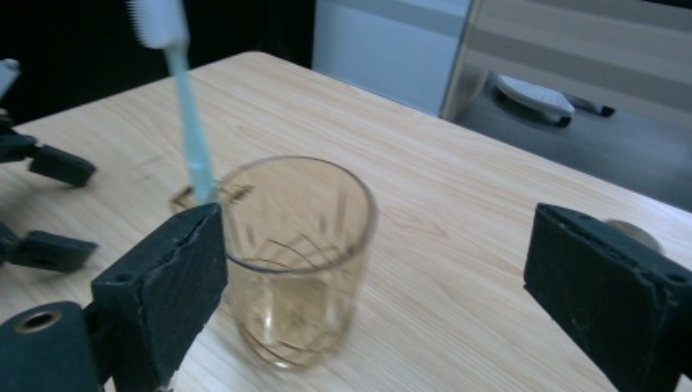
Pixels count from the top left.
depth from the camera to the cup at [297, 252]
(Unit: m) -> 0.241
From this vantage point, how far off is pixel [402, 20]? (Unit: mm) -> 1458
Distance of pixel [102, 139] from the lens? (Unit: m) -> 0.364
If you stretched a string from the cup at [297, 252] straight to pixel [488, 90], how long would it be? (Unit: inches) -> 83.3
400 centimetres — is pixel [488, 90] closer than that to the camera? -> Yep
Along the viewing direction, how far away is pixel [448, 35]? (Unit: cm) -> 139.8
